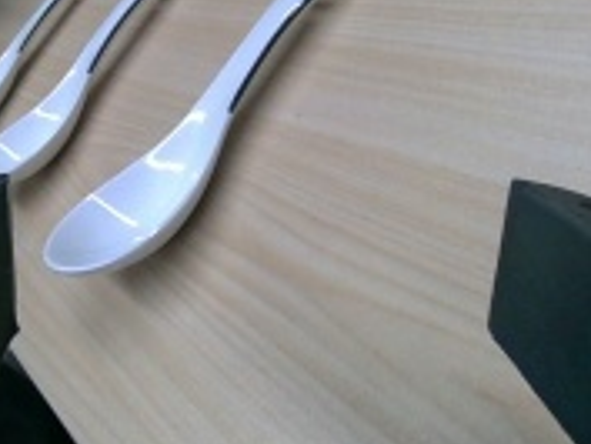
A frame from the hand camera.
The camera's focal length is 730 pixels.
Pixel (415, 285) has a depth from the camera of 6.2 inches.
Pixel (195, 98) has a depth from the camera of 9.6 inches.
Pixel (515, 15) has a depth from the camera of 7.0 inches.
